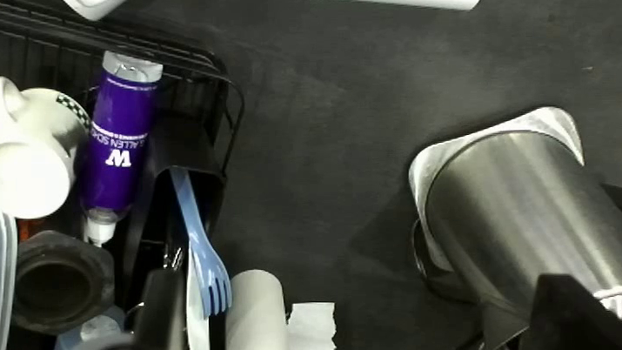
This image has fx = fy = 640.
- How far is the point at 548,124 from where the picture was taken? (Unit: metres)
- 0.654 metres
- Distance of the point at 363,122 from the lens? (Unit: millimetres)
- 648 millimetres
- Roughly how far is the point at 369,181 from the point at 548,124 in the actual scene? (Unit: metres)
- 0.179 metres
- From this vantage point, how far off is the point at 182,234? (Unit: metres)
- 0.523 metres
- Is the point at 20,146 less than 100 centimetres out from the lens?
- yes
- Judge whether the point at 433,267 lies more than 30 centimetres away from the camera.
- yes
